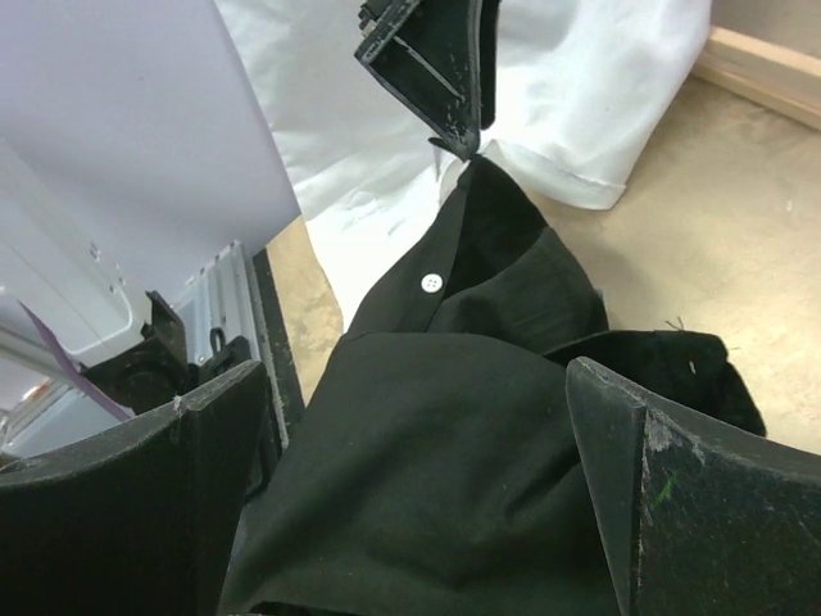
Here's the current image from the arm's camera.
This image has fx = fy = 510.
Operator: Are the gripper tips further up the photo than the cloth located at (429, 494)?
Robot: Yes.
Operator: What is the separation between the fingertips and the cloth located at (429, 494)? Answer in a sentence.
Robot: The gap between the jaw tips and the cloth located at (429, 494) is about 0.061 m.
